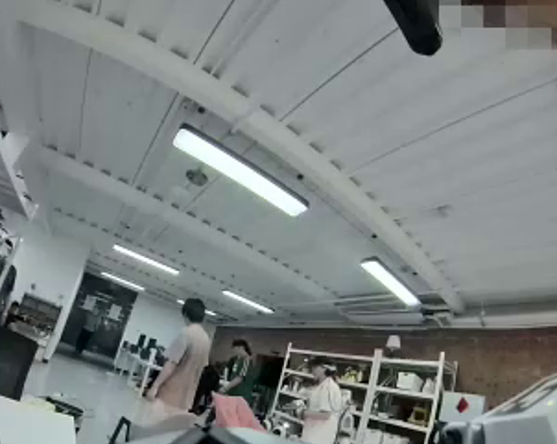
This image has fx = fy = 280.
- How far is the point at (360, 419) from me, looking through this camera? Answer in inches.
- Roughly 138.6 in.
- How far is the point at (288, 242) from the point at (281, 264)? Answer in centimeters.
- Roughly 73.8 cm in a straight line.
